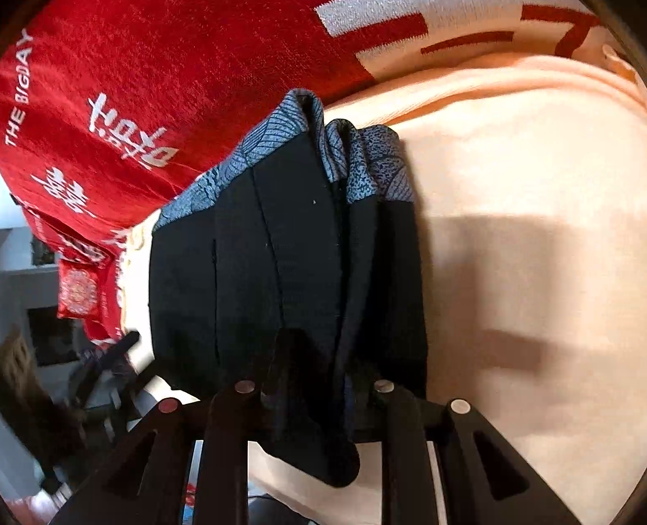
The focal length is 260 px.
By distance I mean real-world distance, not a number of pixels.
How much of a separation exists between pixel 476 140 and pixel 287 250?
13.6 cm

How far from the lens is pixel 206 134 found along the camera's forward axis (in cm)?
20.5

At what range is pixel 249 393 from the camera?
0.072 meters

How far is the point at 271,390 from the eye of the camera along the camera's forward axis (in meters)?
0.074

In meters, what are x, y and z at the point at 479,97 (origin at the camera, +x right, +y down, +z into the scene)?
(0.108, -0.115, 0.124)

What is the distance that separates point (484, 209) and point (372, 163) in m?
0.071

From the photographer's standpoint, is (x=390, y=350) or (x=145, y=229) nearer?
(x=390, y=350)

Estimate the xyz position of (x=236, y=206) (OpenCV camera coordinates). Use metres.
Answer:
(-0.050, -0.032, 0.139)

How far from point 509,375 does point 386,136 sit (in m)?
0.154

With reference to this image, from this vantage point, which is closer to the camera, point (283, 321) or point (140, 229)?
point (283, 321)

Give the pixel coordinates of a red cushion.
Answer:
(77,290)

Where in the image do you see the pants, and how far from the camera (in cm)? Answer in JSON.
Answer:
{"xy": [288, 261], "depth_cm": 11.8}

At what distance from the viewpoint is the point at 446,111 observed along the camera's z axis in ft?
0.455

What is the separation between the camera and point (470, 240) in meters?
0.131

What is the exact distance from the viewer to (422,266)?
5.82 inches

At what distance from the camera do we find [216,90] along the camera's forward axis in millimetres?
151

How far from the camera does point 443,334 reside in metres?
0.137

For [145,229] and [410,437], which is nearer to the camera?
[410,437]

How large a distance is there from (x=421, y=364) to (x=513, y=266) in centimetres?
7.5
